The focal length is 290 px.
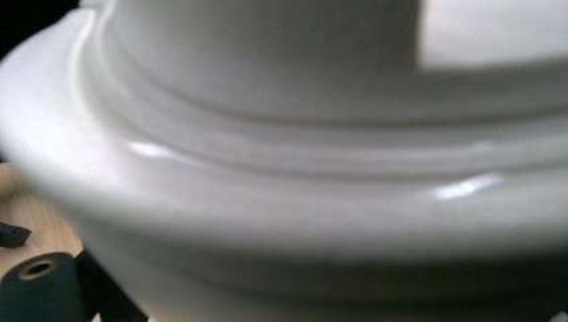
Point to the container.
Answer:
(302, 167)

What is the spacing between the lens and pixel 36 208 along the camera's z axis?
0.307m

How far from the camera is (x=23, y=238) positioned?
0.895 ft
